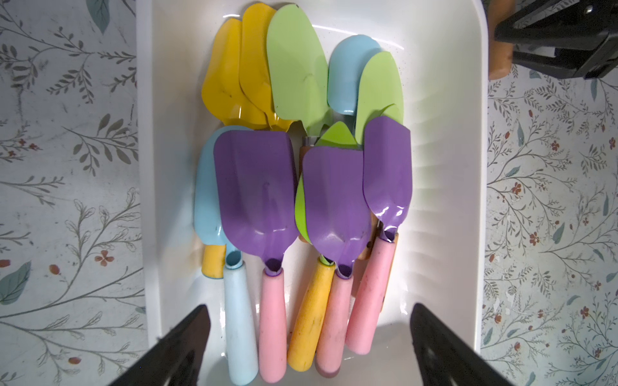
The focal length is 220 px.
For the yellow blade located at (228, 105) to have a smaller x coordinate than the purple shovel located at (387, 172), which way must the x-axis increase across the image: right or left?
right

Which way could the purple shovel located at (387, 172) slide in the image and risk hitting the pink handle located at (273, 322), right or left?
left

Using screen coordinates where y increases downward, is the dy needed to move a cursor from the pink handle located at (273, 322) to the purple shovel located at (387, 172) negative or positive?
negative

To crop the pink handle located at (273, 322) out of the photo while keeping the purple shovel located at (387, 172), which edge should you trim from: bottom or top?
bottom

